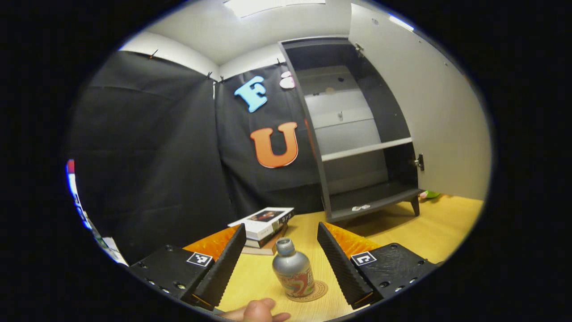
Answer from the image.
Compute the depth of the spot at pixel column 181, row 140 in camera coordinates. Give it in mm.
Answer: About 665 millimetres.
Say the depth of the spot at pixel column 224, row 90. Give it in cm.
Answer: The camera is 96.9 centimetres from the spot at pixel column 224, row 90.
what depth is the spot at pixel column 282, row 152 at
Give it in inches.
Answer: 33.2 inches from the camera.
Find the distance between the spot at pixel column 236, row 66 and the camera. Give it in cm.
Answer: Close to 136.6 centimetres.
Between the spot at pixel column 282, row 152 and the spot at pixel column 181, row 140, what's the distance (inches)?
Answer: They're about 24.4 inches apart.
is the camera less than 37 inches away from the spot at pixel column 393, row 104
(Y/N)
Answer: Y
